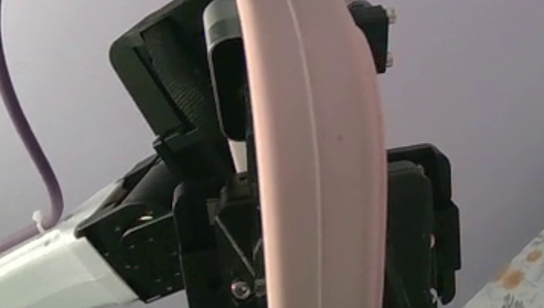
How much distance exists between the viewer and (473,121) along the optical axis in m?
0.831

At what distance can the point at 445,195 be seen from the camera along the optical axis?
24.3cm

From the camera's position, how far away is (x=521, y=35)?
2.658ft

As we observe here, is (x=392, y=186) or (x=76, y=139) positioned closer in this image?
(x=392, y=186)

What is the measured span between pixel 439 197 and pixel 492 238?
674 millimetres

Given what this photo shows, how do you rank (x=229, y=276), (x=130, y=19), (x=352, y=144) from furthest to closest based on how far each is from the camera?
(x=130, y=19)
(x=229, y=276)
(x=352, y=144)

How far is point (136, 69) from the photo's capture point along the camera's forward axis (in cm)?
30.5

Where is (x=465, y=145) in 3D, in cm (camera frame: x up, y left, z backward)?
(1.1, -25.2, -83.6)

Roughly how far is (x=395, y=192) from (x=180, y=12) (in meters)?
0.127

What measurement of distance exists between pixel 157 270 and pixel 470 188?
593 millimetres

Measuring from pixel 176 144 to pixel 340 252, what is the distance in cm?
24.7

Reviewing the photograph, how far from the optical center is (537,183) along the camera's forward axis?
85.3cm

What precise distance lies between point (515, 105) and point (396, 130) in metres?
0.160

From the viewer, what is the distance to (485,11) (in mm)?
801

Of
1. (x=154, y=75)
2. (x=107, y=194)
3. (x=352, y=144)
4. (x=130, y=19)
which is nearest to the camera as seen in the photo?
(x=352, y=144)

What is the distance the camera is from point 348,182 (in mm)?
71

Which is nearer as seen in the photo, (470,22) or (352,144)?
(352,144)

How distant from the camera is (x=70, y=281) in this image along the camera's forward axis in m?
0.390

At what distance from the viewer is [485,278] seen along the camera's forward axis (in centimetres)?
87.8

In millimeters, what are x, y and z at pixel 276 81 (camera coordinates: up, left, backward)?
(8, -1, -71)

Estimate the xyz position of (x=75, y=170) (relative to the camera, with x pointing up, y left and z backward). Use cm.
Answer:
(-1.9, 23.7, -81.5)

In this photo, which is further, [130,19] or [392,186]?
[130,19]

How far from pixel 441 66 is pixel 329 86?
77.9 centimetres
